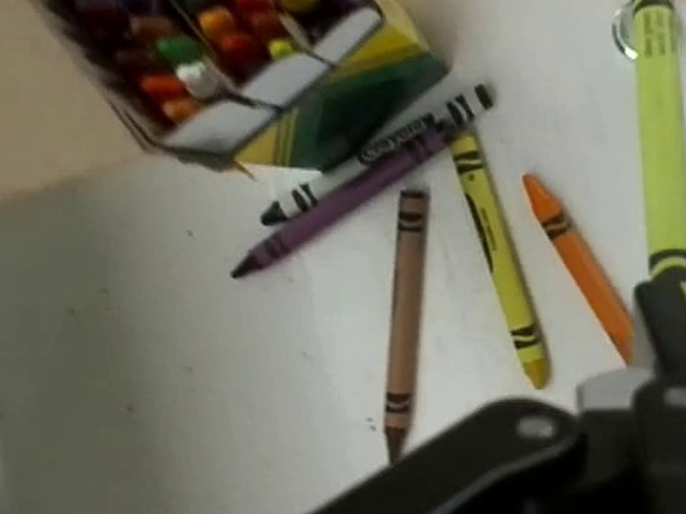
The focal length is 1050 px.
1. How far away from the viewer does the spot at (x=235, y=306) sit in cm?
About 37.3 centimetres.
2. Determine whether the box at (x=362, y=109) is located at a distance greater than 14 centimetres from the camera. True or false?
True.
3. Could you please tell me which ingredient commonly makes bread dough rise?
Yeast.
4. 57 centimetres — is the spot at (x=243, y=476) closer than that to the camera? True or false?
True.
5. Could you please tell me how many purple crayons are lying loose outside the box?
One purple crayon.
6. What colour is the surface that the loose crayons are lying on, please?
The surface is white.
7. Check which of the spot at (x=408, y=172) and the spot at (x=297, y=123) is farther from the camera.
The spot at (x=408, y=172).
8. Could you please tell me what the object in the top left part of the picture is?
It is an open box of crayons.
